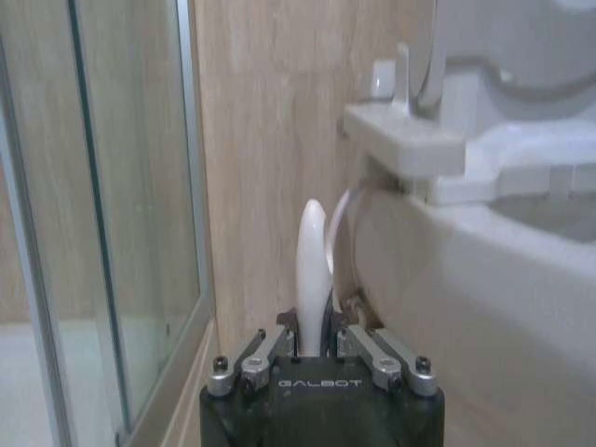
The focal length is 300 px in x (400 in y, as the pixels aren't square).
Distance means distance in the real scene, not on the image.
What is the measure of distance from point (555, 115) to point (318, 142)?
431 millimetres

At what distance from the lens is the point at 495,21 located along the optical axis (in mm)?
377

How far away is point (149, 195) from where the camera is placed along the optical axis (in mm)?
557

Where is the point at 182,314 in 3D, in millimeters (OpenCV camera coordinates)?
(-257, 146, 653)

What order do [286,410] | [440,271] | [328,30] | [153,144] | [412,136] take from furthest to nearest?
[328,30] > [153,144] > [440,271] > [412,136] > [286,410]

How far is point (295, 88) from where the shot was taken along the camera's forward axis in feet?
2.252

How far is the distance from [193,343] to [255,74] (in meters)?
0.480

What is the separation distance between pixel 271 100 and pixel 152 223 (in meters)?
0.323

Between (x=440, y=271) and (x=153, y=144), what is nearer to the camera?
(x=440, y=271)

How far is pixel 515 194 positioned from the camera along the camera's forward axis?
41.6 cm

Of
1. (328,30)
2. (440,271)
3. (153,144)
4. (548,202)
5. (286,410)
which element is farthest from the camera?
(328,30)

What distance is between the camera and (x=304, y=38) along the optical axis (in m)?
0.681

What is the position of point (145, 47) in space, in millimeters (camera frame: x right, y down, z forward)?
(-276, -238, 535)

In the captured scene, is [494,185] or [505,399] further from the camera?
[494,185]

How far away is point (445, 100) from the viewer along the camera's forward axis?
0.407m

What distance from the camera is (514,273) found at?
0.879 ft

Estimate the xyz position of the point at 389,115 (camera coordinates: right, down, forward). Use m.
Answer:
(0.121, -0.110, 0.404)

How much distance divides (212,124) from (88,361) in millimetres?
439

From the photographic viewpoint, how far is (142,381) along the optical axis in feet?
1.543

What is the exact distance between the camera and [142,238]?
530 mm

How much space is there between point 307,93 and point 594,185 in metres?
0.517

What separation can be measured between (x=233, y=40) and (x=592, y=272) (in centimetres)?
67.5

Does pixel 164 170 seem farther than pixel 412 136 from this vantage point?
Yes
